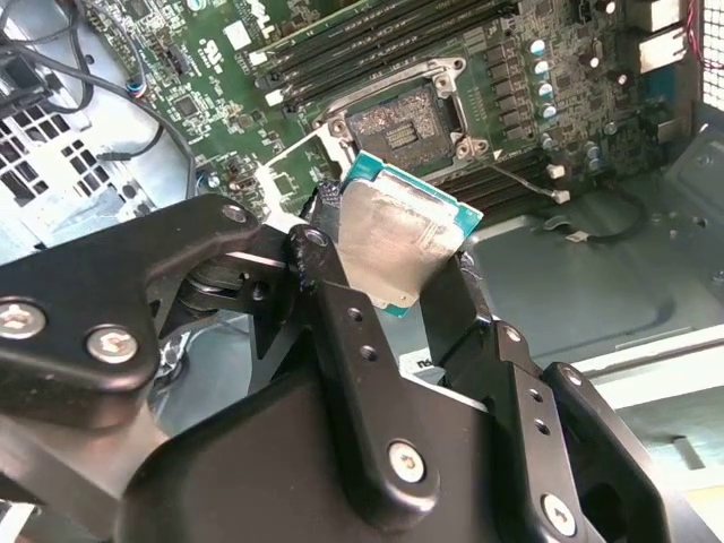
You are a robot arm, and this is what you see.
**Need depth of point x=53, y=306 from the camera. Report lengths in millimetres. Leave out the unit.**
61

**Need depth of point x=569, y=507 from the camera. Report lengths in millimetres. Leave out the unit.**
69

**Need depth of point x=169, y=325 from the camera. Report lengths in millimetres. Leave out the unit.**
94

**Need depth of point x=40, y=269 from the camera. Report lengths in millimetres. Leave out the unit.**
65

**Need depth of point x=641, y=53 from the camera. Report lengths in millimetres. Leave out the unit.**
240

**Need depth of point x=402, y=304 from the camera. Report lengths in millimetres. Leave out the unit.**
161

